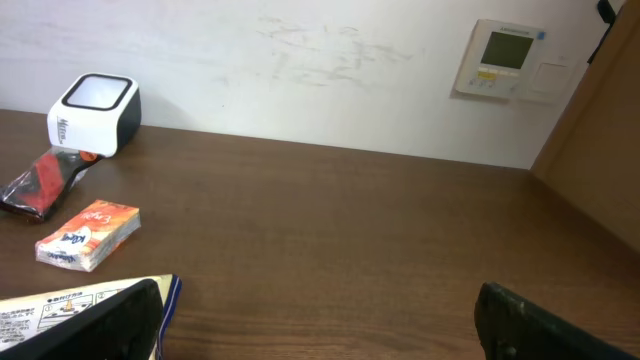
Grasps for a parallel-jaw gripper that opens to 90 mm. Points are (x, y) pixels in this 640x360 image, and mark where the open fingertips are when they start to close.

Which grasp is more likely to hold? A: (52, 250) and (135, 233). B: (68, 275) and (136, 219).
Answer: B

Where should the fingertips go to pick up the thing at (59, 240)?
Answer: [[30, 253], [106, 269]]

